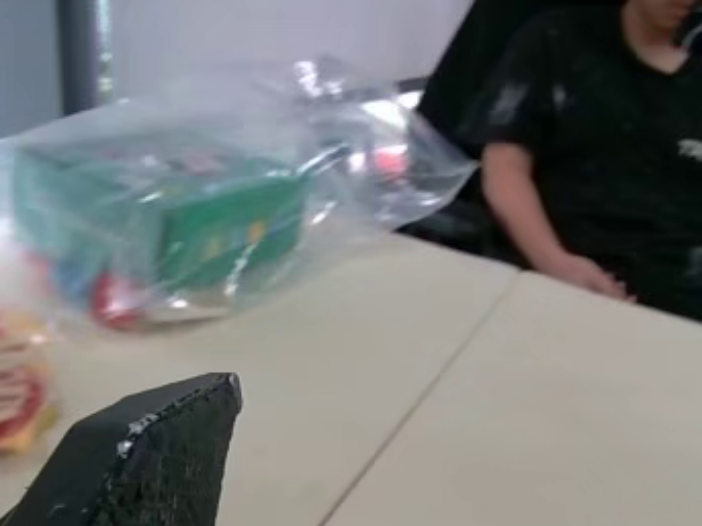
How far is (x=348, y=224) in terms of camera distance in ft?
2.364

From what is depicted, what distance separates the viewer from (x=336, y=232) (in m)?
0.711

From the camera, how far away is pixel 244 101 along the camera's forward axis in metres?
0.697

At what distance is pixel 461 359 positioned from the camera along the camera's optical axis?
566 millimetres

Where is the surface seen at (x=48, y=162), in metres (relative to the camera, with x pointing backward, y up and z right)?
(-0.561, 0.064, -0.197)

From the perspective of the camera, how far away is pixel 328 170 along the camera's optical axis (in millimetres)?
690

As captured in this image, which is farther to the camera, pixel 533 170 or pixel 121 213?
pixel 533 170

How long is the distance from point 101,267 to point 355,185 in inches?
9.97

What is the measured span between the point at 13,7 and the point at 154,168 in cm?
52.1

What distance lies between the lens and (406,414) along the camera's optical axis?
0.496m

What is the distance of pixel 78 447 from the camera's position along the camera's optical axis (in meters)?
0.075

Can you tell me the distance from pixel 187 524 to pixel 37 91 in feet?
3.321

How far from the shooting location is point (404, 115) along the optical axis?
73.5 centimetres

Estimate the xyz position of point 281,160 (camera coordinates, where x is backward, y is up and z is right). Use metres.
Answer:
(-0.658, 0.079, -0.053)

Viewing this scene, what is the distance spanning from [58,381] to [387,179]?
1.122 ft

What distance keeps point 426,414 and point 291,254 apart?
0.214m

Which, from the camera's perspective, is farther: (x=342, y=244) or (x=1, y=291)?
(x=342, y=244)

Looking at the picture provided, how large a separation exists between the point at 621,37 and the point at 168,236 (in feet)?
3.012

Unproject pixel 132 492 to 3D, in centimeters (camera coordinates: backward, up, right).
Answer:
(-7.2, -2.0, -1.9)

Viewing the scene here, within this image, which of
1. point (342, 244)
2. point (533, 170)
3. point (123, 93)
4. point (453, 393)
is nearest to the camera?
point (453, 393)

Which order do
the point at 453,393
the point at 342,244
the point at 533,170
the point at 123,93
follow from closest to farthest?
1. the point at 453,393
2. the point at 342,244
3. the point at 123,93
4. the point at 533,170

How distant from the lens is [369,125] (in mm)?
723
